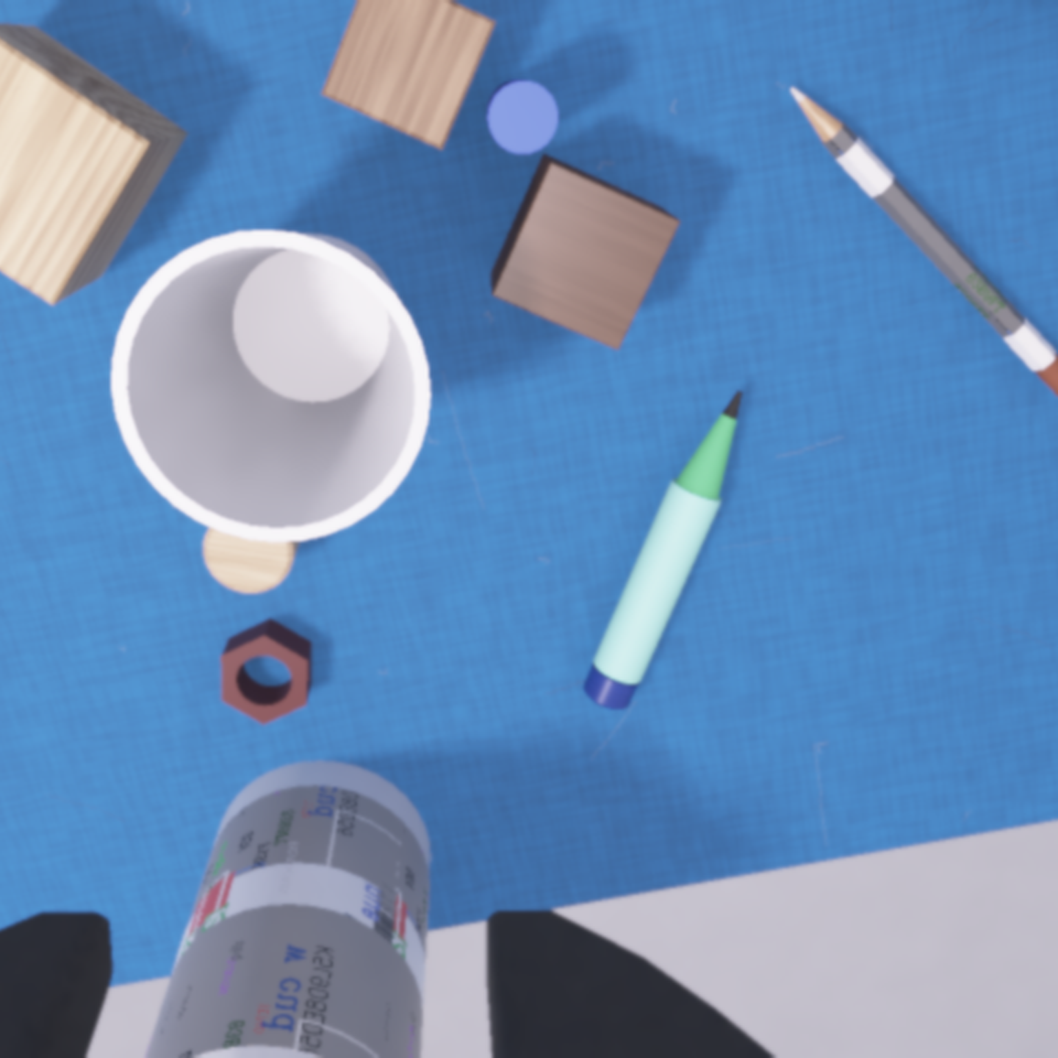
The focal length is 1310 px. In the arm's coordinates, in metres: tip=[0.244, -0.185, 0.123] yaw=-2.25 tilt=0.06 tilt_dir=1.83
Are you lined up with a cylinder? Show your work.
Cylinder: at (521, 115)
Where the gripper would land: (408, 377)
Gap right in the image: about 0.025 m
Gap up in the image: about 0.058 m
Image right, in the arm's axes = (cos(yaw), sin(yaw)) = (cos(-2.25), sin(-2.25)) = (-0.628, -0.778)
Image up, in the arm's axes = (-sin(yaw), cos(yaw)) = (0.778, -0.628)
Move = gap right * image right + gap up * image up = 0.025 * (-0.628, -0.778) + 0.058 * (0.778, -0.628) = (0.029, -0.056) m
New position = tip + move = (0.244, -0.185) + (0.029, -0.056) = (0.273, -0.241) m
Length of the move = sqrt(0.029^2 + (-0.056)^2) = 0.063 m
Lined up (within 0.02 m)? 0.063 >= 0.02, so no
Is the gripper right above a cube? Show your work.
Cube: at (408, 62)
Where the gripper would land: (408, 377)
Gap right in the image: about -0.002 m
Gap up in the image: about 0.069 m
Image right, in the arm's axes = (cos(yaw), sin(yaw)) = (cos(-2.25), sin(-2.25)) = (-0.628, -0.778)
Image up, in the arm's axes = (-sin(yaw), cos(yaw)) = (0.778, -0.628)
Move = gap right * image right + gap up * image up = -0.002 * (-0.628, -0.778) + 0.069 * (0.778, -0.628) = (0.055, -0.042) m
New position = tip + move = (0.244, -0.185) + (0.055, -0.042) = (0.299, -0.227) m
Length of the move = sqrt(0.055^2 + (-0.042)^2) = 0.069 m
Lined up (within 0.02 m)? 0.069 >= 0.02, so no
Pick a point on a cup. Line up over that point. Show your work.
Cup: at (272, 384)
Where the gripper would land: (408, 377)
Gap right in the image: about -0.041 m
Gap up in the image: about -0.018 m
Image right, in the arm's axes = (cos(yaw), sin(yaw)) = (cos(-2.25), sin(-2.25)) = (-0.628, -0.778)
Image up, in the arm's axes = (-sin(yaw), cos(yaw)) = (0.778, -0.628)
Move = gap right * image right + gap up * image up = -0.041 * (-0.628, -0.778) + (-0.018) * (0.778, -0.628) = (0.012, 0.043) m
New position = tip + move = (0.244, -0.185) + (0.012, 0.043) = (0.256, -0.142) m
Length of the move = sqrt(0.012^2 + 0.043^2) = 0.045 m
Lined up to begin with (within 0.02 m)? 0.045 >= 0.02, so no
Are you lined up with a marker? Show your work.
Marker: at (662, 569)
Where the gripper would land: (408, 377)
Gap right in the image: about 0.071 m
Gap up in the image: about -0.067 m
Image right, in the arm's axes = (cos(yaw), sin(yaw)) = (cos(-2.25), sin(-2.25)) = (-0.628, -0.778)
Image up, in the arm's axes = (-sin(yaw), cos(yaw)) = (0.778, -0.628)
Move = gap right * image right + gap up * image up = 0.071 * (-0.628, -0.778) + (-0.067) * (0.778, -0.628) = (-0.097, -0.013) m
New position = tip + move = (0.244, -0.185) + (-0.097, -0.013) = (0.147, -0.198) m
Length of the move = sqrt((-0.097)^2 + (-0.013)^2) = 0.098 m
Lined up (within 0.02 m)? 0.098 >= 0.02, so no
